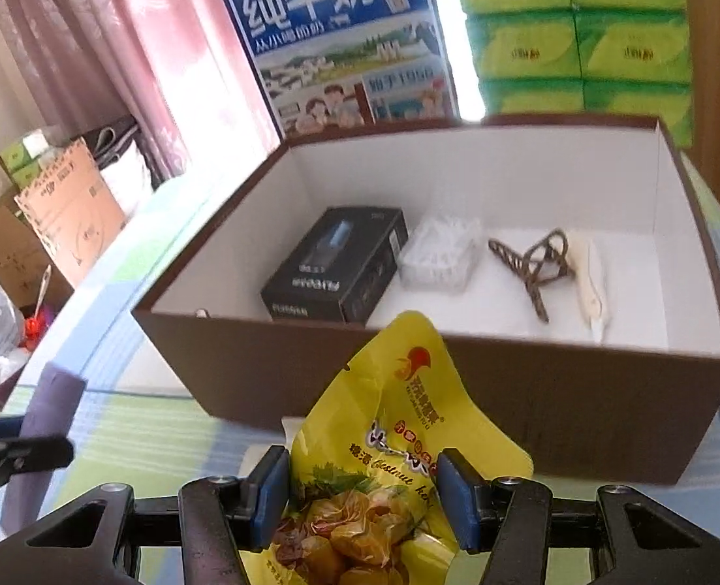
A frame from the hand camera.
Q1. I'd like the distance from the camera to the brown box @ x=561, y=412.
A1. 21.7 centimetres, roughly.

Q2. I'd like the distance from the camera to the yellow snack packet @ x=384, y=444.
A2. 13.8 centimetres, roughly.

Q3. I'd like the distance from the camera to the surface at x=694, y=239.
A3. 23.5 centimetres, roughly.

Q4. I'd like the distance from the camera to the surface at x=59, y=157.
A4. 120.2 centimetres, roughly.

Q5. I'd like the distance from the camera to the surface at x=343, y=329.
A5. 23.1 centimetres, roughly.

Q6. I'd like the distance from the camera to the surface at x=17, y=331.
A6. 106.7 centimetres, roughly.

